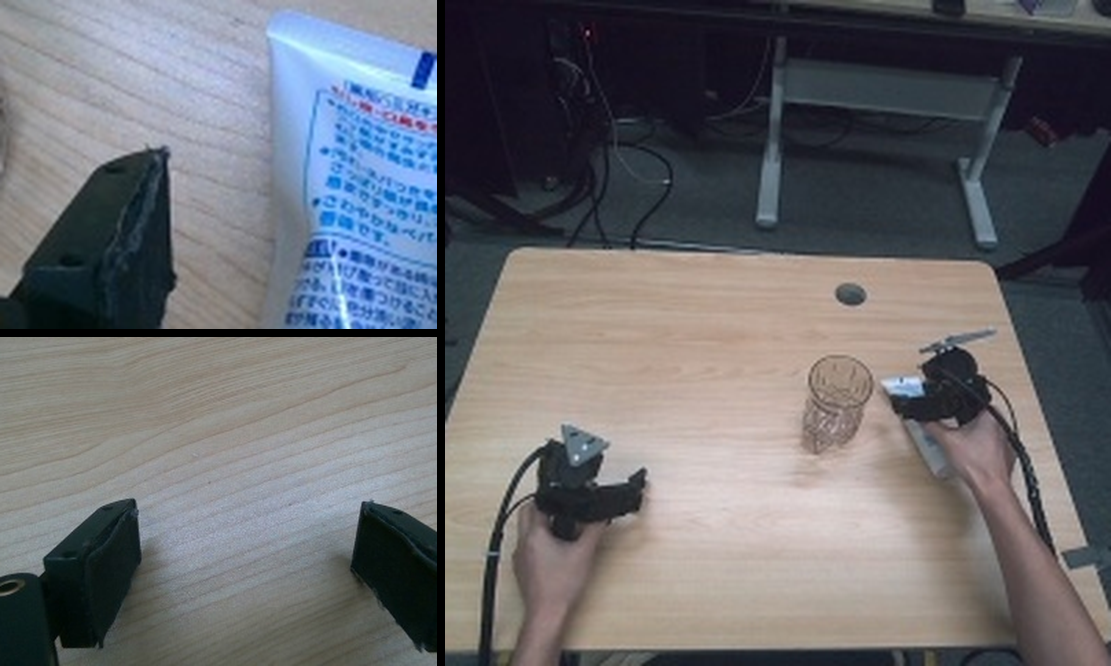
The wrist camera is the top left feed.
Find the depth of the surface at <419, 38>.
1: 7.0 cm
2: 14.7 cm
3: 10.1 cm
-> 2
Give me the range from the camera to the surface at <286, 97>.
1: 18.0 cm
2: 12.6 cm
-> 2
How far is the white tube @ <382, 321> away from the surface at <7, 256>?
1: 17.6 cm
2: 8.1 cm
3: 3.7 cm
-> 2
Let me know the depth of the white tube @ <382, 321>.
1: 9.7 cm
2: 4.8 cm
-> 1
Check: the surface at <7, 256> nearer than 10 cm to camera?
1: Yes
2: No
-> 2
